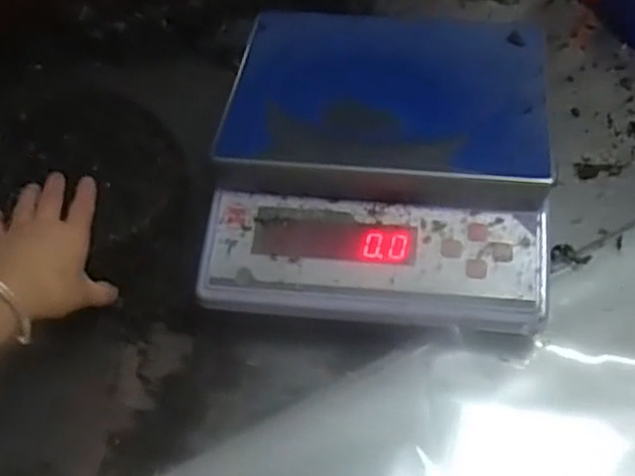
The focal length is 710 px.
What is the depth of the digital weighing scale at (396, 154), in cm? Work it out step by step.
Opposite edges: (214, 172), (553, 172)
True size ~ 29.5 cm
Size in pixels = 553 - 214 = 339 px
Distance = focal length * true size / size in pixels = 710 * 29.5 / 339 = 61.8 cm
